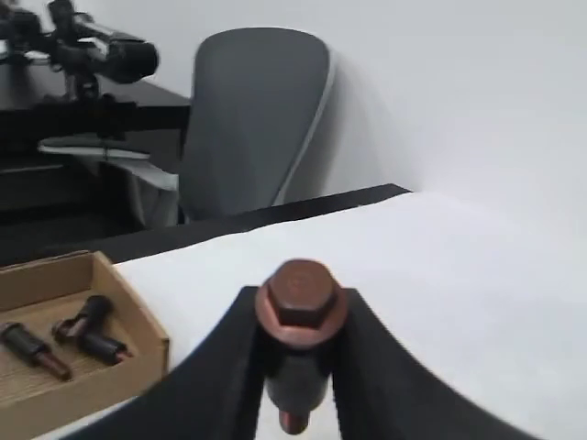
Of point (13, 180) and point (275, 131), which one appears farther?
point (13, 180)

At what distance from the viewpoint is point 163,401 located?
0.067m

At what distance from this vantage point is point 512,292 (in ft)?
1.693

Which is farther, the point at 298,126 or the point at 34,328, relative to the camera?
the point at 298,126

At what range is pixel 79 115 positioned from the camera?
1157 mm

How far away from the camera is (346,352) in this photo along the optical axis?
9.6cm

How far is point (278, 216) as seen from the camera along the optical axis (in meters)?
0.654

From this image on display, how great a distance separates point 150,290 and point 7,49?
169.2 centimetres

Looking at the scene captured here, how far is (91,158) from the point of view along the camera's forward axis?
1.126 m

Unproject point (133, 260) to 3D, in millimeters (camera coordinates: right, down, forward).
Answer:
(-175, 66, 495)

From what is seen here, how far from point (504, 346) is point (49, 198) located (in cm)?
212.3

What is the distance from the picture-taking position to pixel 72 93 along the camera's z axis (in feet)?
3.856

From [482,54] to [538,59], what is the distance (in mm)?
83

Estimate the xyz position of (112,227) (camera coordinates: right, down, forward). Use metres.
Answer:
(-0.789, 0.118, 1.976)

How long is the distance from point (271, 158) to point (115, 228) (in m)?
1.284

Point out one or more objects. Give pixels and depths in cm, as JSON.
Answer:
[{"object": "black sleeve", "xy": [295, 383], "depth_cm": 10.2}]

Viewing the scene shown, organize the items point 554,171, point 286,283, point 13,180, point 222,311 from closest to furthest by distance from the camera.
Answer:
1. point 286,283
2. point 222,311
3. point 554,171
4. point 13,180

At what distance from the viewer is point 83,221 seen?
2.020 metres
